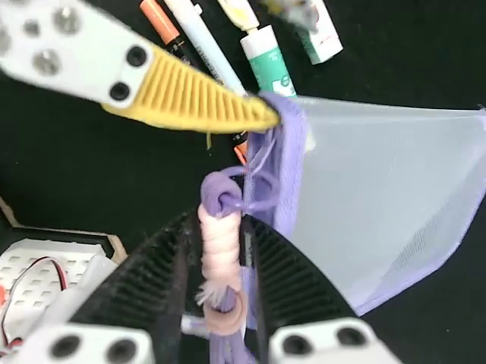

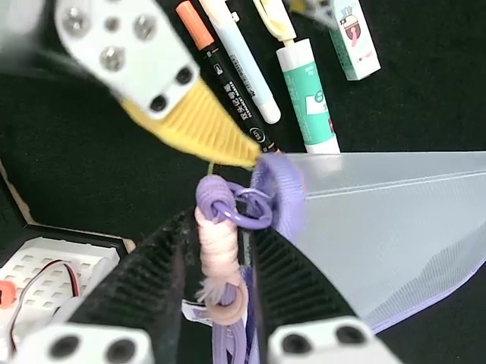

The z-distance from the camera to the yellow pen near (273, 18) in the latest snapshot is 0.201 m.
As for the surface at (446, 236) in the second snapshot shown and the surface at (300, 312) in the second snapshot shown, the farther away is the surface at (446, 236) in the second snapshot shown.
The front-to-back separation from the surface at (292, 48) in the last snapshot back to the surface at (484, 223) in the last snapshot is 0.069 m.
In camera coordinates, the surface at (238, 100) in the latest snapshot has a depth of 0.211 m.
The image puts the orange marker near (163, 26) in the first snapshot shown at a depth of 0.203 m.
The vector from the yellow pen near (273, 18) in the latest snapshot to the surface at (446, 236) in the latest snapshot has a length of 0.208 m.
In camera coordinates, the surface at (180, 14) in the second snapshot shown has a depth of 0.194 m.
